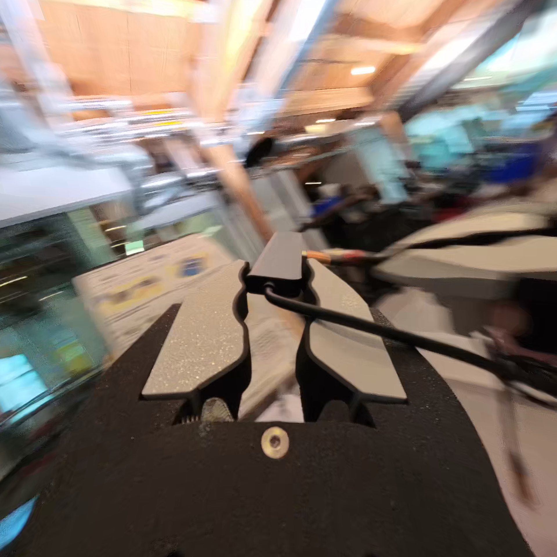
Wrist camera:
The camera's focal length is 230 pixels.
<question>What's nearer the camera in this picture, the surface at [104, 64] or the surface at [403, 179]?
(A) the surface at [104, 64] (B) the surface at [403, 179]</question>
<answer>A</answer>
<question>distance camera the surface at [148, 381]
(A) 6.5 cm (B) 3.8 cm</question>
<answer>A</answer>
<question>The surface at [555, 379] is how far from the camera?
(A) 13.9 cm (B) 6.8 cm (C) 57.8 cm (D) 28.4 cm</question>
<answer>A</answer>
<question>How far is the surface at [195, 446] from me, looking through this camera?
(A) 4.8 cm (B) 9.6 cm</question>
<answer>A</answer>
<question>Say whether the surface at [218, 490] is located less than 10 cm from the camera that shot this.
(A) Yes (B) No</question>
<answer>A</answer>
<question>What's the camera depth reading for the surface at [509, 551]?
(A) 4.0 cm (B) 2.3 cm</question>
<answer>A</answer>
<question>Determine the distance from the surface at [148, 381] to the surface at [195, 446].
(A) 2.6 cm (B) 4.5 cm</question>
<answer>A</answer>
